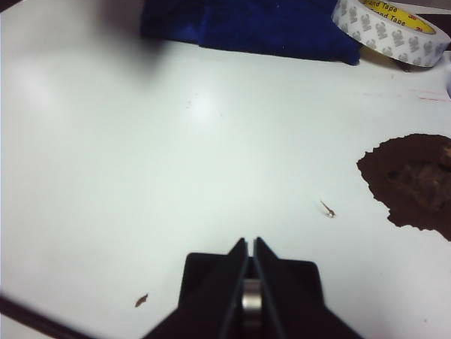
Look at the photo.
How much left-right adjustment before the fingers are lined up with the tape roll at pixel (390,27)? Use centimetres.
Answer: right 13.1
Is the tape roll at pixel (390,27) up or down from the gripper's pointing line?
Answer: up
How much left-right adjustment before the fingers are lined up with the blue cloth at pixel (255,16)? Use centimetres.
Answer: right 1.4
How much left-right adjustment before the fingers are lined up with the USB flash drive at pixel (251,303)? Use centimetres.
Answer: right 1.1
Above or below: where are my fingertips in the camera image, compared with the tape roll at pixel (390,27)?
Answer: below
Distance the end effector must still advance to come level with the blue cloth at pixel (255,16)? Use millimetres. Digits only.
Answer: 296
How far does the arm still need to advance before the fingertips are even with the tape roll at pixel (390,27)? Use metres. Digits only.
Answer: 0.254
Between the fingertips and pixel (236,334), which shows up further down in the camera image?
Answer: pixel (236,334)
